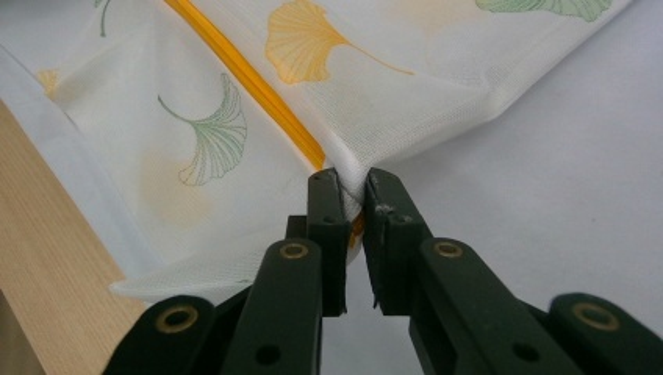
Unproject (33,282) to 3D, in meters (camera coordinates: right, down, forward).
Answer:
(-0.167, 0.054, 0.190)

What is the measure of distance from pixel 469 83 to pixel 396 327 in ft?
0.383

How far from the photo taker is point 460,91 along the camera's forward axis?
0.498 ft

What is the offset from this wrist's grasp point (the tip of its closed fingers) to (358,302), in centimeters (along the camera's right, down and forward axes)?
(0.3, 4.3, 3.4)

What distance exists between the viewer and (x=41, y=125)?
0.214 m

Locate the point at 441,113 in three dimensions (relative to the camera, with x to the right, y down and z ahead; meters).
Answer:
(0.044, -0.029, 0.135)

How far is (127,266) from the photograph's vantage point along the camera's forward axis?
17.4cm

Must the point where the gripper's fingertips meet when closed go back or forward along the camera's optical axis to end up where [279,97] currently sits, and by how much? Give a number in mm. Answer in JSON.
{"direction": "forward", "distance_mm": 37}

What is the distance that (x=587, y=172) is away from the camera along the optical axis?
145 millimetres

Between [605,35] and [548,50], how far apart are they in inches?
1.12

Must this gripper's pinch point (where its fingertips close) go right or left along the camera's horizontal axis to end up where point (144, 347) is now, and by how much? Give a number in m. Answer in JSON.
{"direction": "left", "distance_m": 0.037}

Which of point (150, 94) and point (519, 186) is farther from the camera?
point (150, 94)

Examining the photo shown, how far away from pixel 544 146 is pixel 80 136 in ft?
0.828

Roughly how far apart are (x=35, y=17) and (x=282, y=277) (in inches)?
12.09

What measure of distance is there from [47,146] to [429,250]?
0.242 metres

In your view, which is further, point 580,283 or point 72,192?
point 72,192

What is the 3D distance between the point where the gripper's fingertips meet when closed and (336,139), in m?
0.023

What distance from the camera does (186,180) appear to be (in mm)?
180

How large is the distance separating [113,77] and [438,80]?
195 millimetres

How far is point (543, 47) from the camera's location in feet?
0.532

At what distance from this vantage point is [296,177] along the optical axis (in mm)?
163

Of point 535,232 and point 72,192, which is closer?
point 535,232

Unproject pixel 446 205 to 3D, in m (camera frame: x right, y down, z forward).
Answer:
(0.051, 0.008, 0.152)

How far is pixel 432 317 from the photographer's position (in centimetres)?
6.6

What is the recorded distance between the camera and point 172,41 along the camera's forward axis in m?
0.198
